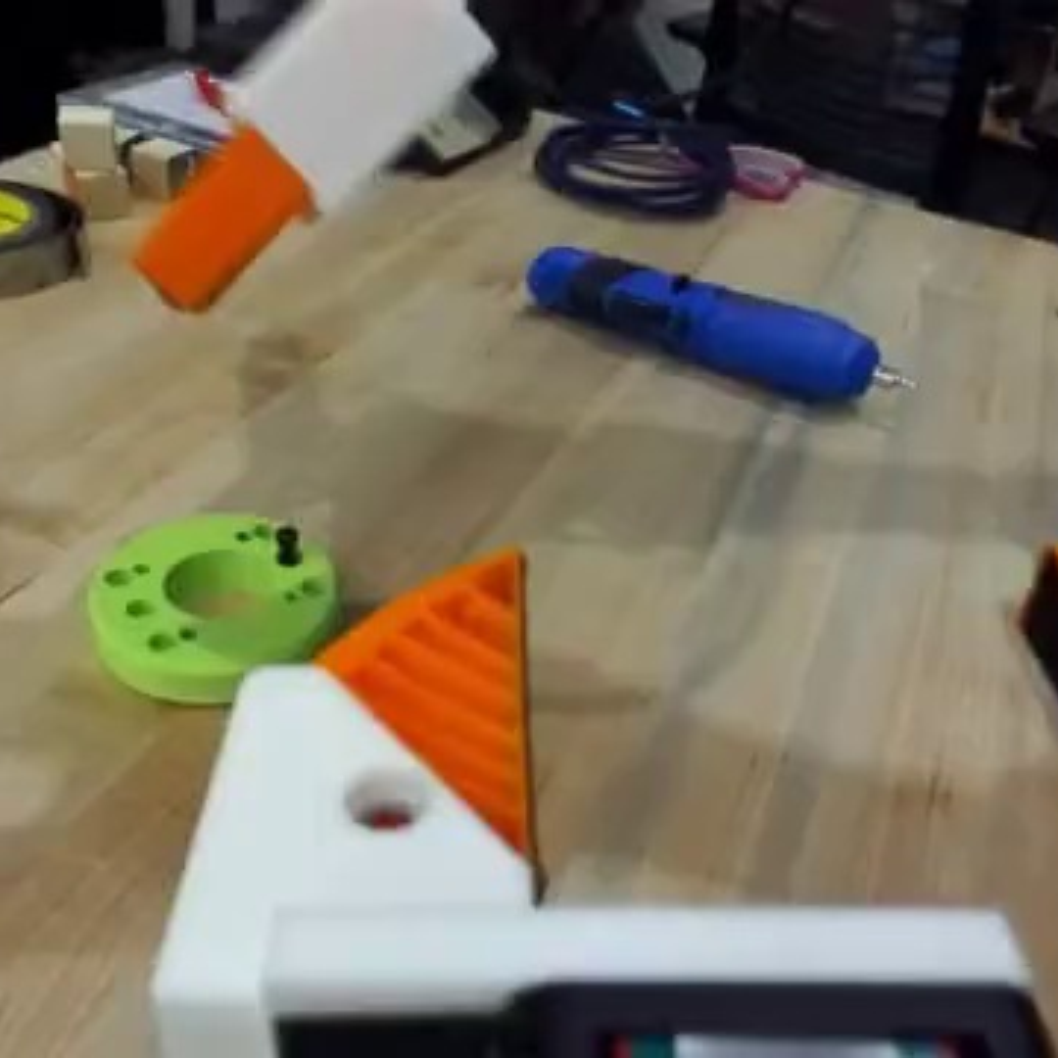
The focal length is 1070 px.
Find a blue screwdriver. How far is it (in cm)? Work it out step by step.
Location: (783, 348)
Edge pixels: (533, 264), (902, 387)
Size in the image = √((902 − 533)² + (387 − 264)²) = 389 px
True size ≈ 22.7 cm
Depth = focal length × true size / size in the image = 1070 × 22.7 / 389 = 62.4 cm
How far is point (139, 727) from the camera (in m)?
0.356
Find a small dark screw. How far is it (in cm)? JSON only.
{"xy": [286, 530], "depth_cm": 40.3}
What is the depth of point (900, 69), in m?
1.576
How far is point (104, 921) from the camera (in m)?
0.300
